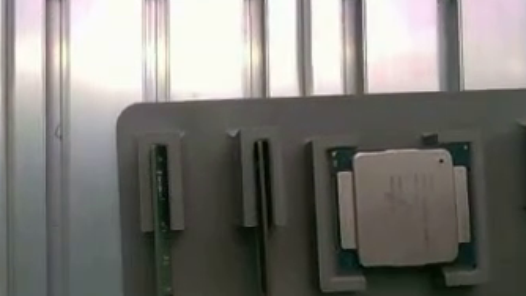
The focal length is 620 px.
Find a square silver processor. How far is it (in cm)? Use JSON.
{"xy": [407, 199], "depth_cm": 22.7}
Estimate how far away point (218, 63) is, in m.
0.25
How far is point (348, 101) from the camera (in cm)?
24.4
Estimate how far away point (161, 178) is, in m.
0.22
